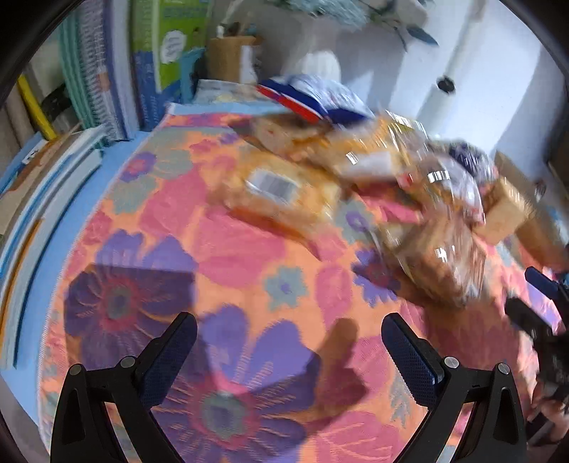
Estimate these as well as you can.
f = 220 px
**Question:** Report the point-to-point distance between the brown biscuit pack near (x=440, y=256) and the floral tablecloth near (x=230, y=256). Use centimeters. Round it. Leave out the unit.
**Answer:** 13

**Question:** What is the depth value of the blue-red-white bag near (x=316, y=98) (centimeters)? Round it. Leave out the unit.
**Answer:** 15

**Question:** What's the camera depth reading for the brown biscuit pack near (x=440, y=256) (centimeters)? Round it. Leave out the unit.
**Answer:** 11

**Question:** The barcode label near (x=281, y=192) is how far from the camera (centimeters)? Round it. Leave out the unit.
**Answer:** 13

**Question:** Looking at this photo, what's the depth of the floral tablecloth near (x=230, y=256) (centimeters)? Round it. Leave out the unit.
**Answer:** 14

